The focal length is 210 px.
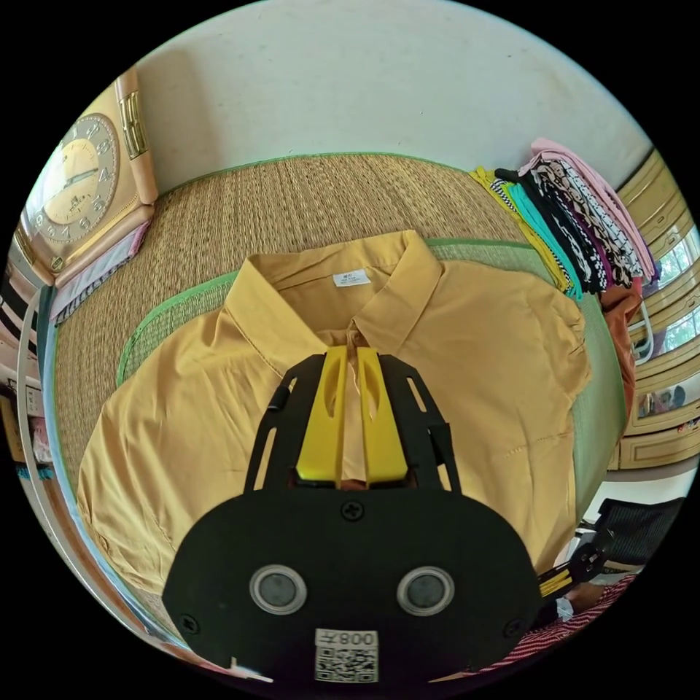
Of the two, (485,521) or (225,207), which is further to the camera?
(225,207)

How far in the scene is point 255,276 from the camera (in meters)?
0.160

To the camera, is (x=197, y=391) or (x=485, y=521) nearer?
(x=485, y=521)

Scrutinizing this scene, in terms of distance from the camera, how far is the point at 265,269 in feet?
0.640

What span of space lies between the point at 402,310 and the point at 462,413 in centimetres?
13.5

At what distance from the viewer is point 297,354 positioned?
172 mm

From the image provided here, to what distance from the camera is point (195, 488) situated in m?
0.143

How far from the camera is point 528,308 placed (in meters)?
0.267

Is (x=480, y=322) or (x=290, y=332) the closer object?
(x=290, y=332)

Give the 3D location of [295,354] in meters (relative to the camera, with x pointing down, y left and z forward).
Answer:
(-0.003, 0.051, 0.173)

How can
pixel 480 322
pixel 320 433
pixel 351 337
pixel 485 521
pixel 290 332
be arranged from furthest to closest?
1. pixel 480 322
2. pixel 351 337
3. pixel 290 332
4. pixel 320 433
5. pixel 485 521

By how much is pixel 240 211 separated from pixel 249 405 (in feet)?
0.865

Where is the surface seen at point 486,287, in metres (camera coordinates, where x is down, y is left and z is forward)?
(-0.100, -0.190, 0.248)

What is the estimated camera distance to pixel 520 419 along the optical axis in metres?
0.224

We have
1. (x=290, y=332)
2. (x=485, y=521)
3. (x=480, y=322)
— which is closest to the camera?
(x=485, y=521)

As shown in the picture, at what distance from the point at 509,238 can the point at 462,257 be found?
0.707ft

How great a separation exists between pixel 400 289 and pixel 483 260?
0.641ft

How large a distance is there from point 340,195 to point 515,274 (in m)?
0.311

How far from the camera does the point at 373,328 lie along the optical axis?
0.203m

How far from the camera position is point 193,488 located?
0.142m

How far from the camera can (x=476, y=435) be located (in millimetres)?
209

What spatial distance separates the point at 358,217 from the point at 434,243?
11.9cm

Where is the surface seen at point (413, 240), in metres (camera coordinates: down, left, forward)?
(-0.140, -0.071, 0.217)
